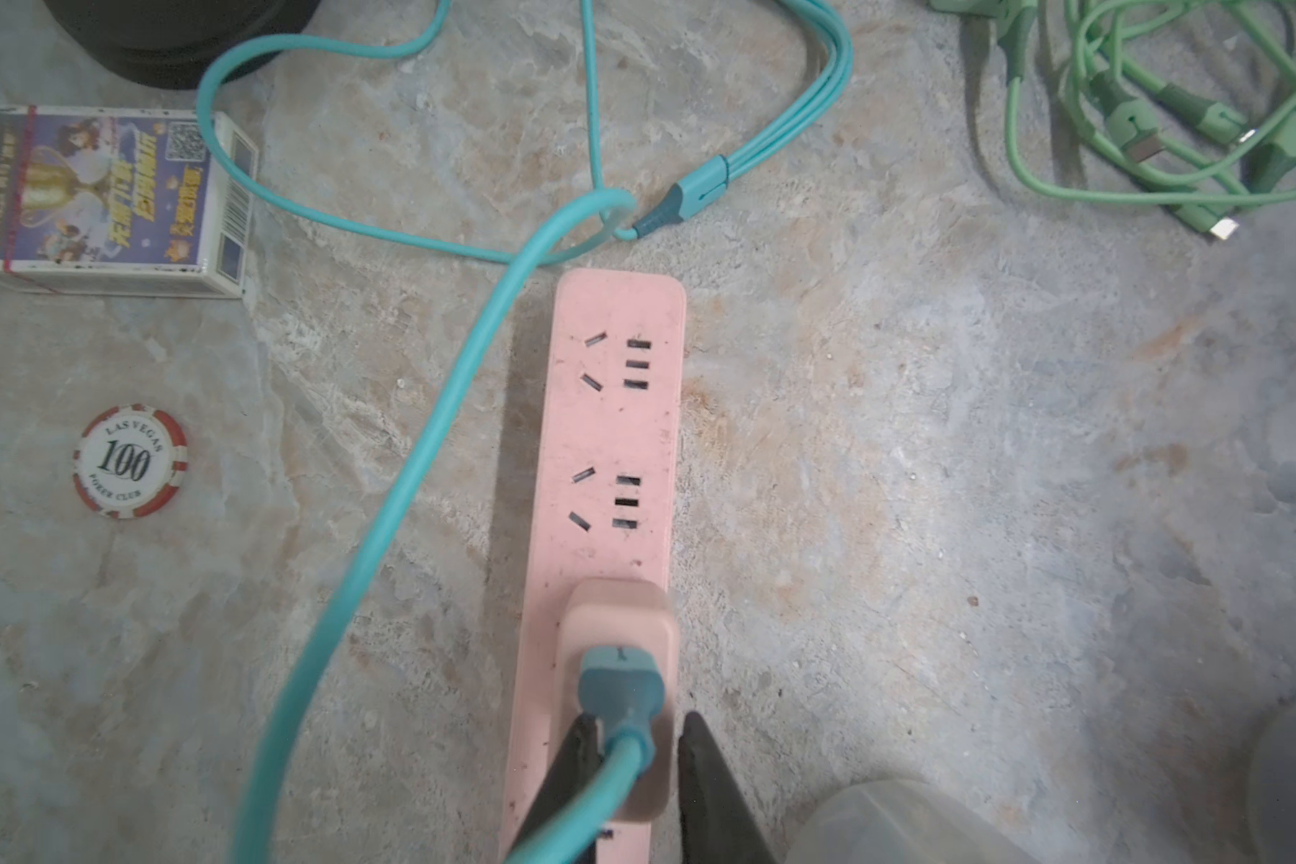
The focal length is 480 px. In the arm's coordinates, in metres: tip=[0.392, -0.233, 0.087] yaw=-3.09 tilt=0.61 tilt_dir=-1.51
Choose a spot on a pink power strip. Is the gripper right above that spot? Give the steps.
Pink power strip: at (613, 417)
Where the gripper would land: (641, 727)
Offset right in the image ~ -0.009 m
Offset up in the image ~ 0.068 m
Image right, in the arm's axes = (cos(yaw), sin(yaw)) = (cos(-3.09), sin(-3.09)) = (-0.999, -0.052)
Image up, in the arm's axes = (-sin(yaw), cos(yaw)) = (0.052, -0.999)
Move = offset right * image right + offset up * image up = -0.009 * (-0.999, -0.052) + 0.068 * (0.052, -0.999) = (0.013, -0.067) m
Goal = tip + move = (0.392, -0.233) + (0.013, -0.067) = (0.405, -0.300) m
Distance to move = sqrt(0.013**2 + (-0.067)**2) = 0.068 m
Lined up (within 0.02 m)? 0.068 >= 0.02, so no
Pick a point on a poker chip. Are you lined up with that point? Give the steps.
Poker chip: at (129, 461)
Where the gripper would land: (641, 727)
Offset right in the image ~ -0.179 m
Offset up in the image ~ 0.058 m
Image right, in the arm's axes = (cos(yaw), sin(yaw)) = (cos(-3.09), sin(-3.09)) = (-0.999, -0.052)
Image up, in the arm's axes = (-sin(yaw), cos(yaw)) = (0.052, -0.999)
Move = offset right * image right + offset up * image up = -0.179 * (-0.999, -0.052) + 0.058 * (0.052, -0.999) = (0.182, -0.049) m
Goal = tip + move = (0.392, -0.233) + (0.182, -0.049) = (0.574, -0.282) m
Distance to move = sqrt(0.182**2 + (-0.049)**2) = 0.188 m
Lined up (within 0.02 m)? 0.188 >= 0.02, so no
